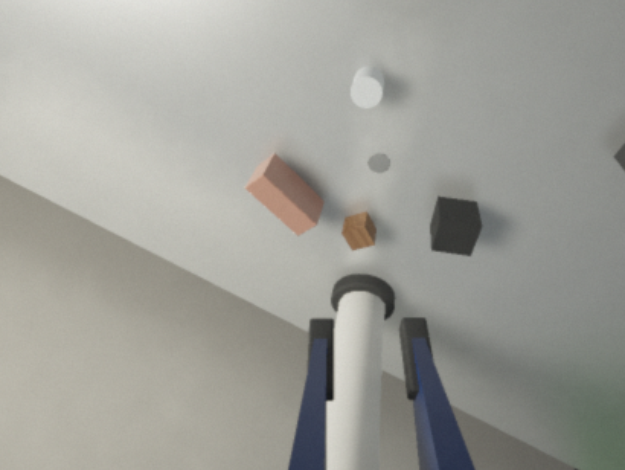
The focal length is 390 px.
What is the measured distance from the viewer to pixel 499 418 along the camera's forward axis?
712 mm

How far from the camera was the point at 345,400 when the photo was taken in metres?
0.401

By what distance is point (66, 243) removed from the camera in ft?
2.138

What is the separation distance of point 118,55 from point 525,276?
51.8 cm

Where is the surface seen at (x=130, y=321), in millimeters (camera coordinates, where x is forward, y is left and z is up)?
(633, 281, -133)

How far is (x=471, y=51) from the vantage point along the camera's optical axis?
12.28 inches

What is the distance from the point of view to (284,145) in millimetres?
414

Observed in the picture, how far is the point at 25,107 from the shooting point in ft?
1.482

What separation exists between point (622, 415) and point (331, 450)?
1.912 ft

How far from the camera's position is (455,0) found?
291mm

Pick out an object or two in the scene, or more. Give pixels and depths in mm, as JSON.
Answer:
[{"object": "cylinder", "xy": [368, 87], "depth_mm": 325}, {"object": "block", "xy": [285, 194], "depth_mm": 403}, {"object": "cube", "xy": [455, 226], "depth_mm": 386}, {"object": "coin", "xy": [378, 162], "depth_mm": 401}]

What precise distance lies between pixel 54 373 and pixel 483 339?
597mm

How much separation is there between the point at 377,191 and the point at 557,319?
1.043ft

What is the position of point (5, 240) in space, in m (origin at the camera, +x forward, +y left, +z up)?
(0.610, 0.452, -0.006)

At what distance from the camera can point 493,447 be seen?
869mm
